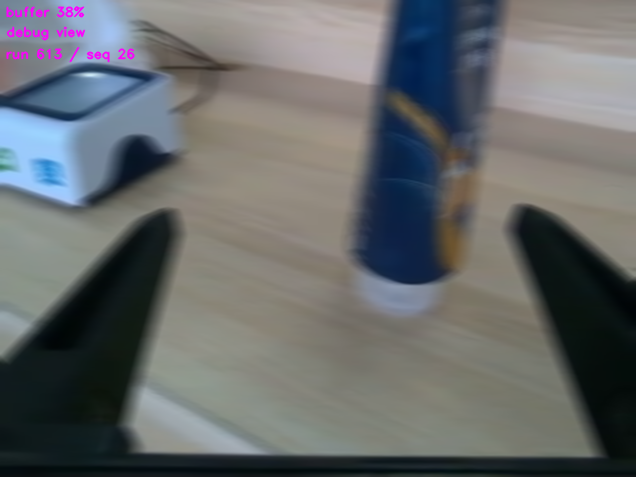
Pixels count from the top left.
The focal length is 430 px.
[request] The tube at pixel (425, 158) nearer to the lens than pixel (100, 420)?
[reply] nope
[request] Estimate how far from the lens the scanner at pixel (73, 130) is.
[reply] 0.284 m or so.
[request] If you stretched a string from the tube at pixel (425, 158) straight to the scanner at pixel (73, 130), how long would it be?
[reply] The distance is about 0.237 m.
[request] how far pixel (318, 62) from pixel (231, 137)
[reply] Around 0.260 m, point to point.
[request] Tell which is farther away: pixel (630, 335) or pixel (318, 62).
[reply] I think pixel (318, 62).
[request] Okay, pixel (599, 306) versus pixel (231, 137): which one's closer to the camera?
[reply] Pixel (599, 306), I think.
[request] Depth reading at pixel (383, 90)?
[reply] Close to 0.164 m.
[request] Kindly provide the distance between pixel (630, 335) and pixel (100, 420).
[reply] Straight line: 0.095 m.
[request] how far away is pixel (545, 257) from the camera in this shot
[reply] Its depth is about 0.104 m.
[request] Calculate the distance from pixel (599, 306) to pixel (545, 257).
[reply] 0.022 m or so.
